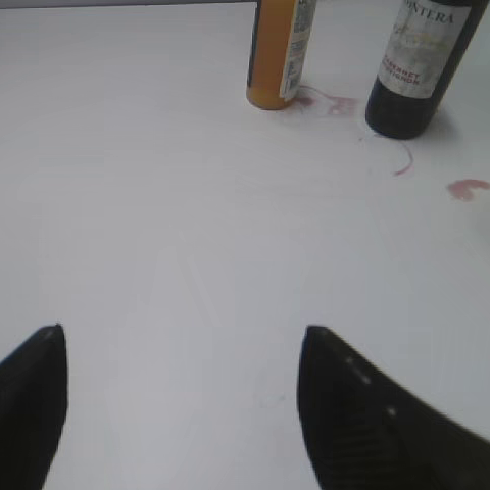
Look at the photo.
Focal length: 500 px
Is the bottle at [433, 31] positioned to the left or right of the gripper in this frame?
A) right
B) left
A
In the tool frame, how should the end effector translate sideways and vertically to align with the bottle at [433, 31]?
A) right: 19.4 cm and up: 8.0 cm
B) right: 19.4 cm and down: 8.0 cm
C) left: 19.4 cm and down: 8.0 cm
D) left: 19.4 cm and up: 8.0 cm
A
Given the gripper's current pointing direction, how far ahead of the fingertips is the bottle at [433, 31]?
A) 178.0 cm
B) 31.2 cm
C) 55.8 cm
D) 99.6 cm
B
